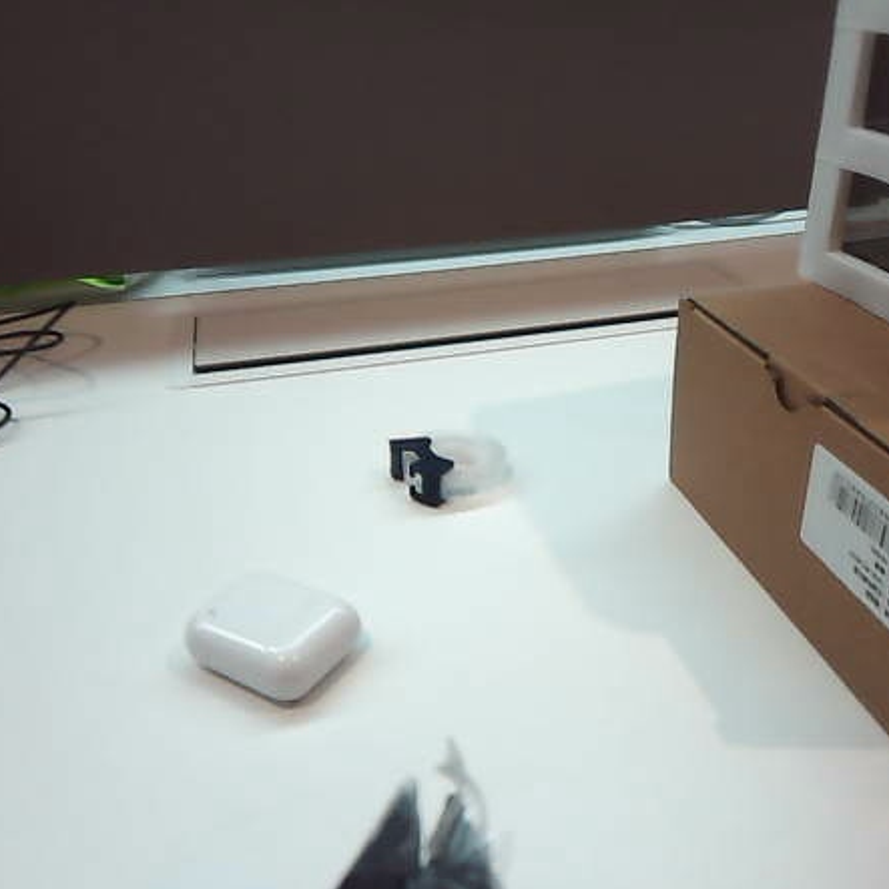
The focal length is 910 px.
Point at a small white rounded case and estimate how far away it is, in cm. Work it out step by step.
Position in the image: (271, 635)
Edge pixels: (208, 604), (343, 667)
Span in the image = sqrt((343 - 208)^2 + (667 - 604)^2) = 149 px
Actual span ≈ 5.3 cm
Depth = focal length * actual span / span in the image = 910 * 5.3 / 149 = 32.4 cm
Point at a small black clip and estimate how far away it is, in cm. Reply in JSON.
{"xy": [426, 468], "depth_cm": 40.7}
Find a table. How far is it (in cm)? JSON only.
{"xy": [665, 823], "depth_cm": 26.7}
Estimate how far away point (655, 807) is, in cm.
27.1
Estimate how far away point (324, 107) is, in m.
0.621
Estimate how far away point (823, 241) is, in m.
0.382
